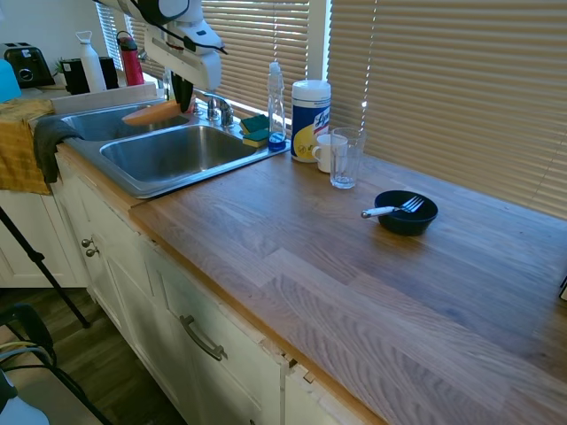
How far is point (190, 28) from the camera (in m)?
0.678
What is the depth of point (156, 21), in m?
0.595
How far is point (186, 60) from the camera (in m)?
0.733
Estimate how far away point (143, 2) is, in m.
0.562
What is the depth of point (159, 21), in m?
0.597
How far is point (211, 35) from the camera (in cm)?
69.6
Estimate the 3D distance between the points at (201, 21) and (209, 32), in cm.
2.3
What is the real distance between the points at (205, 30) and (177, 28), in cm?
5.7
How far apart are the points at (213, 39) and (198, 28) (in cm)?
3.6
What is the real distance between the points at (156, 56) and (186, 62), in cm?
9.7
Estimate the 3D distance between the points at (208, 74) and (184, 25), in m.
0.097
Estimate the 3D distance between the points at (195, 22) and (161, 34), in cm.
7.6
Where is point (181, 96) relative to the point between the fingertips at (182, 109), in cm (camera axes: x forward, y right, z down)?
-3.6, 0.6, -1.8
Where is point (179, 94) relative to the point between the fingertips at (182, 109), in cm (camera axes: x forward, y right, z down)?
-3.6, 0.2, -2.4
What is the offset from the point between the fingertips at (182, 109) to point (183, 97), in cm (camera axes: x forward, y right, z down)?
-4.0, 1.4, -1.5
